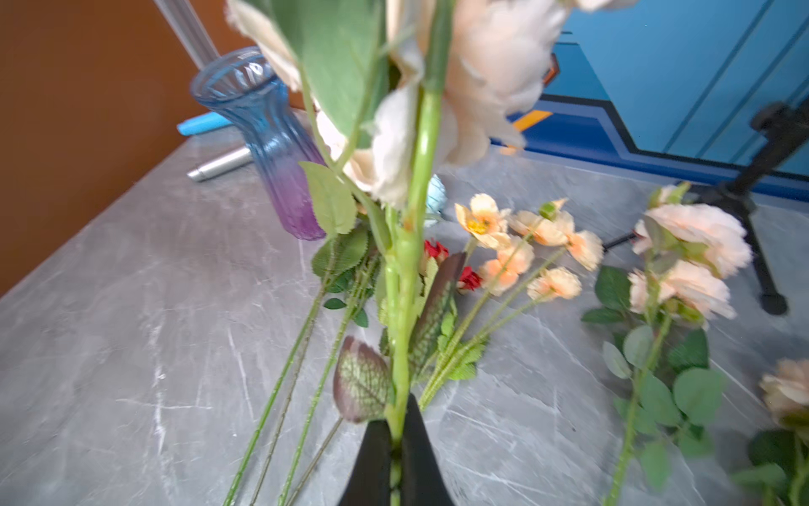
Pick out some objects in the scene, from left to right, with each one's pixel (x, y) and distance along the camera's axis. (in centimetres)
- bright blue object: [210, 121], 65.6 cm
- silver cylinder: [221, 164], 55.6 cm
- blue purple glass vase: [241, 86], 32.3 cm
- red artificial flower: [469, 281], 31.8 cm
- peach artificial flower: [483, 220], 32.1 cm
- peach artificial flower: [498, 275], 34.4 cm
- peach artificial flower: [553, 283], 32.8 cm
- peach artificial flower: [555, 231], 35.5 cm
- peach artificial flower: [585, 246], 34.6 cm
- peach artificial flower: [694, 284], 27.0 cm
- peach artificial flower: [727, 250], 25.1 cm

